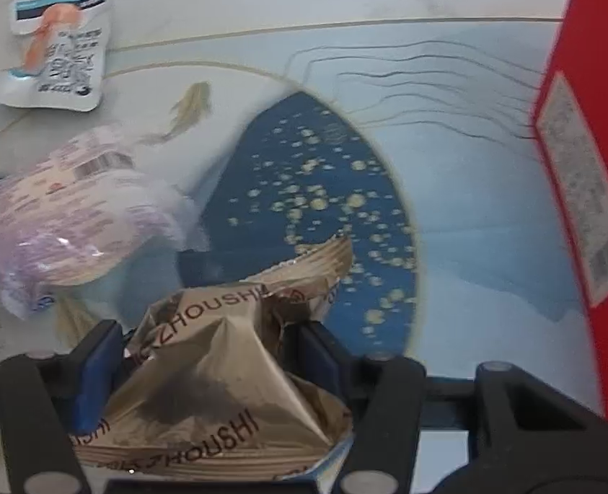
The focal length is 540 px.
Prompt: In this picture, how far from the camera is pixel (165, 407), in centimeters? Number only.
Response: 11.6

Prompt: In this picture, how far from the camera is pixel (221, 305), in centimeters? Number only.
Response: 12.7

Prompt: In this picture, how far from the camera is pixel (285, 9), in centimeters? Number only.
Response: 31.4

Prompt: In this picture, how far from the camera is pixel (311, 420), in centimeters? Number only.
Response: 10.9

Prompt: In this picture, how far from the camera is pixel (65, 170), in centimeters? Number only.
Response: 20.8

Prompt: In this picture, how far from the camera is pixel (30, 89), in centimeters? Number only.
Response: 26.6

